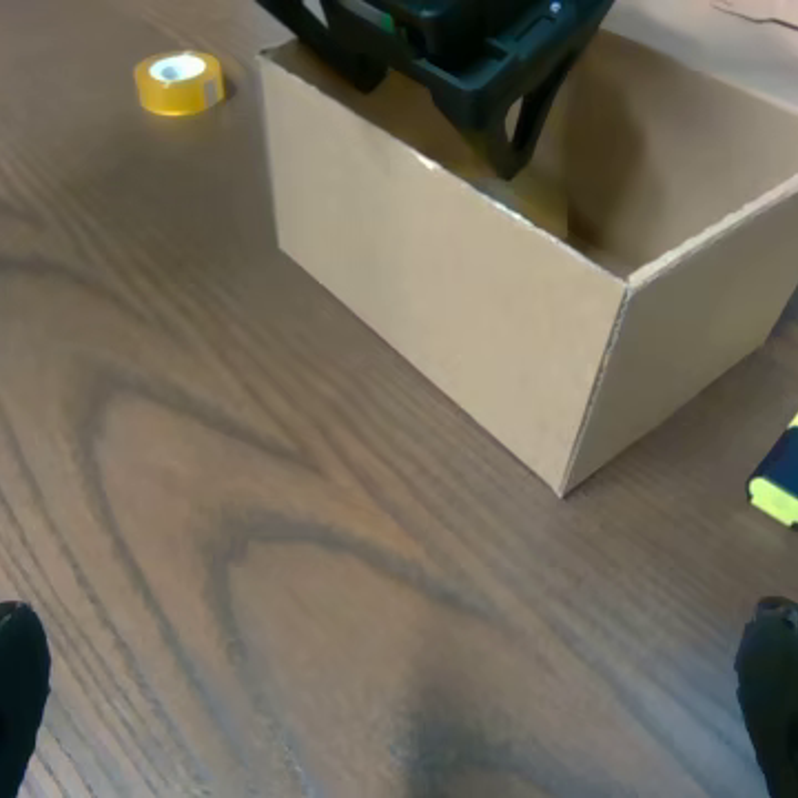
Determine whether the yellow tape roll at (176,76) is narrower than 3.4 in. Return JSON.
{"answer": true}
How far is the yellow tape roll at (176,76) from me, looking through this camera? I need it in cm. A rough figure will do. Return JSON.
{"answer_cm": 45}
